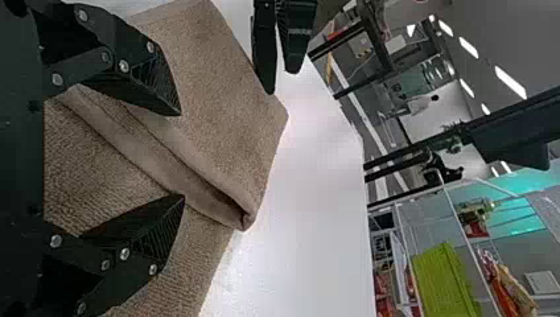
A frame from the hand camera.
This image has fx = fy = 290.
Measured from the camera, is the point at <115, 152> farther than the point at <408, 82>?
No
Of the point at <37, 193> and the point at <527, 17>, which one is farther from the camera?
The point at <527, 17>
More than 10 m between the camera and the point at <456, 114>?
No
If I'm looking through this camera, how far away is the point at <309, 262>?
0.31 m
